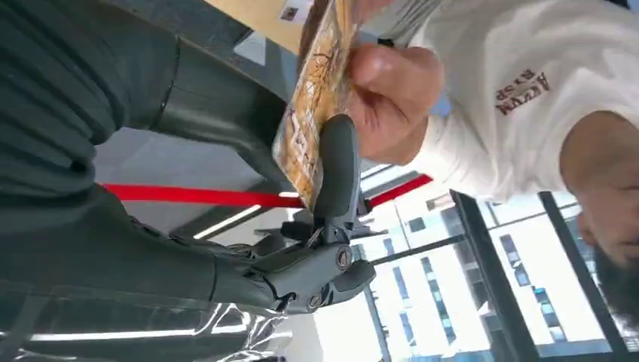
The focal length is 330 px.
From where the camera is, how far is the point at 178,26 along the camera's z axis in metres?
1.362

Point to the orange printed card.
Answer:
(313,99)

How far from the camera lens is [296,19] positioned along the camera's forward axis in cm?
49.6
